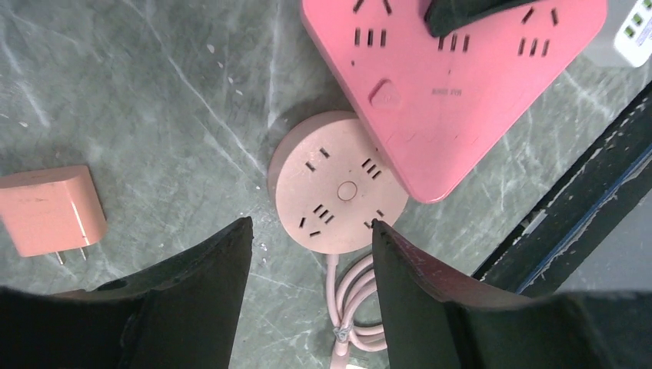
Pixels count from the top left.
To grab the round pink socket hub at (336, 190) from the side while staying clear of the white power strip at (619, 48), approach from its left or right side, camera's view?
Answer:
left
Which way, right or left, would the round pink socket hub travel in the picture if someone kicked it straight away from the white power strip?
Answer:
left
